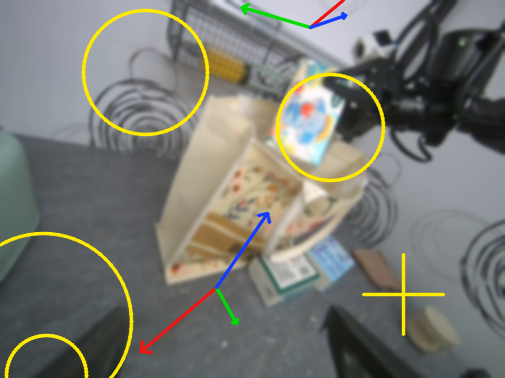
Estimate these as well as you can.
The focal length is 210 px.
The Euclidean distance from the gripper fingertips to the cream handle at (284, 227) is 0.243 m.
